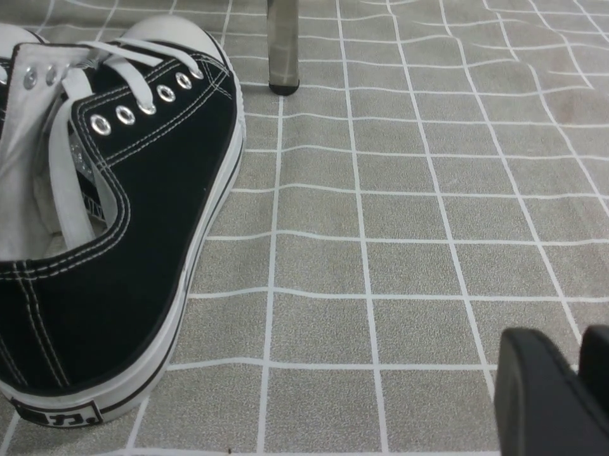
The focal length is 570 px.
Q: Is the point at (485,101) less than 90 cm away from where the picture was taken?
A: yes
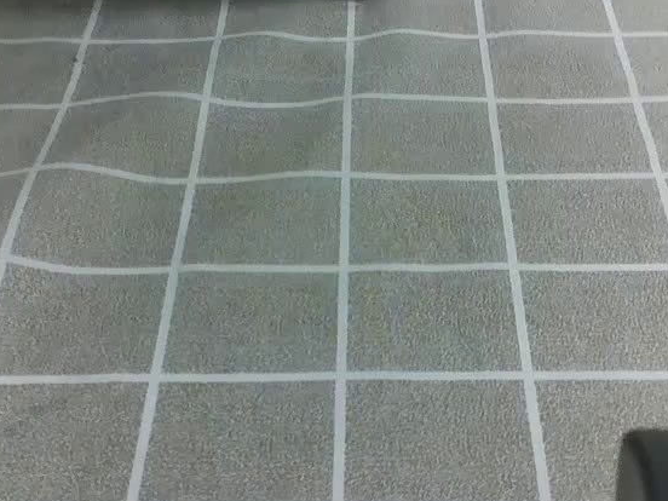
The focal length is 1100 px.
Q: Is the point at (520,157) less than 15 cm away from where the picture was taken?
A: no
